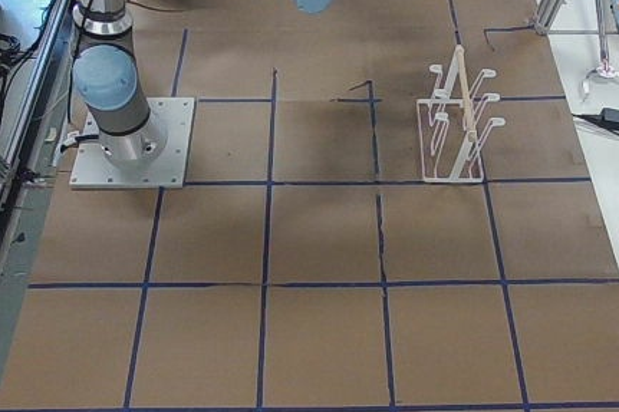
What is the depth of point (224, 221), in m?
1.13
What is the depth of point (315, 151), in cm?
122.0
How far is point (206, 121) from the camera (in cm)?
126.4
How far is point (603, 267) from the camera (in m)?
1.07
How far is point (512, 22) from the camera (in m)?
1.42
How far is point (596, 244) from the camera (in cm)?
109.5
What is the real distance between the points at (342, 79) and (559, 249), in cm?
64.4
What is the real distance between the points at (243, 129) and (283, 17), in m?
0.39
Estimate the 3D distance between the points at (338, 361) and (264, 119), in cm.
59.4
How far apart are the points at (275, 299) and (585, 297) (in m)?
0.61
